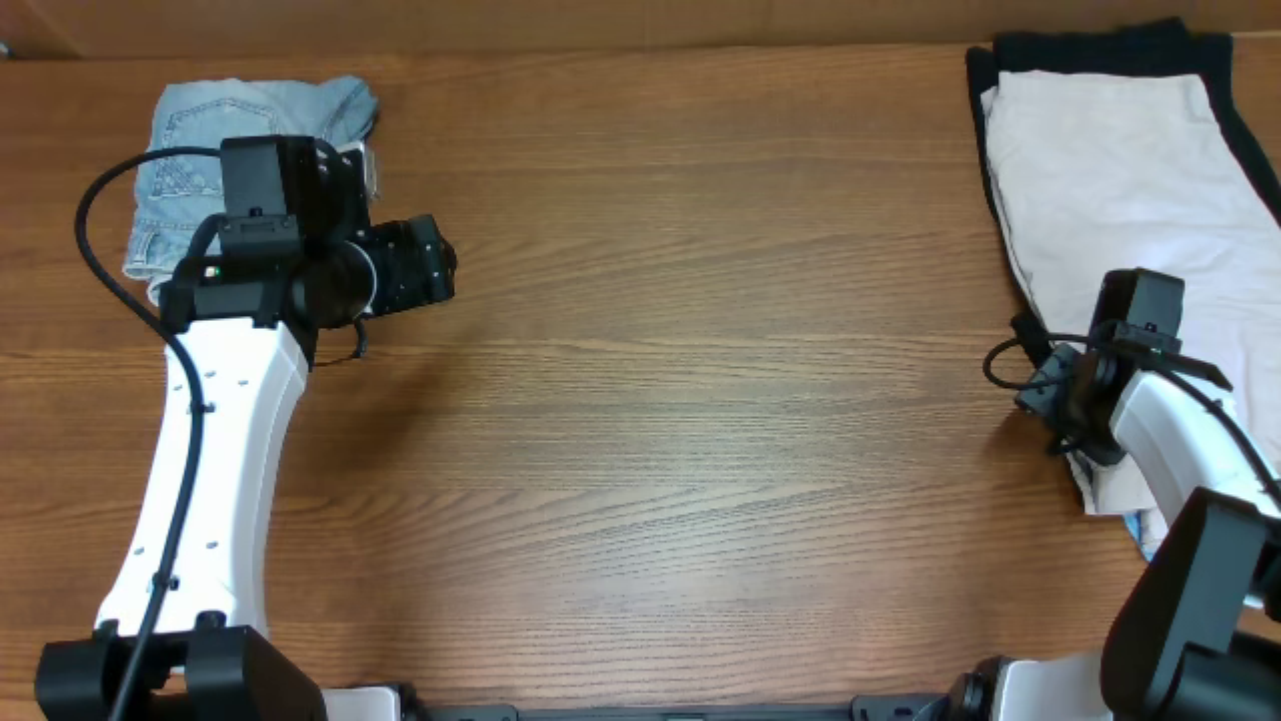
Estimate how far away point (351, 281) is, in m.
0.642
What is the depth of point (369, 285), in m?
0.666
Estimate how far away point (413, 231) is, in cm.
70.9
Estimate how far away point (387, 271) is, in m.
0.691
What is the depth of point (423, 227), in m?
0.707
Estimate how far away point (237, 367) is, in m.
0.485
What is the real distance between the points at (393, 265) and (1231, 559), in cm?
55.9
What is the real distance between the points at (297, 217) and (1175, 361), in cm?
59.9
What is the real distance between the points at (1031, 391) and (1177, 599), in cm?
40.0
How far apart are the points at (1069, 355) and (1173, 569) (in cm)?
39.7
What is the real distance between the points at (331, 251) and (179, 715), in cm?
31.7
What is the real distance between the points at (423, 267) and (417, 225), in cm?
3.3
